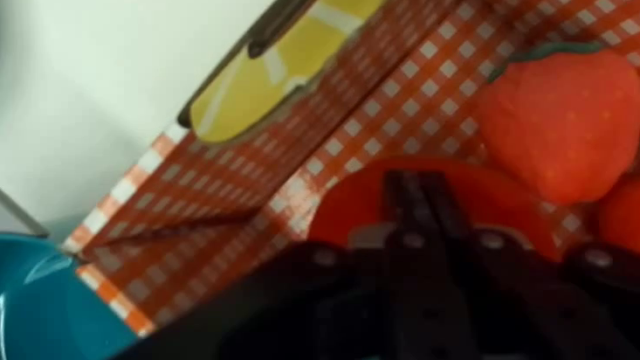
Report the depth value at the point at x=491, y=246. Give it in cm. 12.8
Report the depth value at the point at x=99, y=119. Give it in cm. 26.5
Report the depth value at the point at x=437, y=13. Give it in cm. 22.8
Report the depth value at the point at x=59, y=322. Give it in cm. 26.4
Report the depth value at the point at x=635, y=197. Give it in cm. 22.0
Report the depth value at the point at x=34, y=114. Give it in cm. 26.6
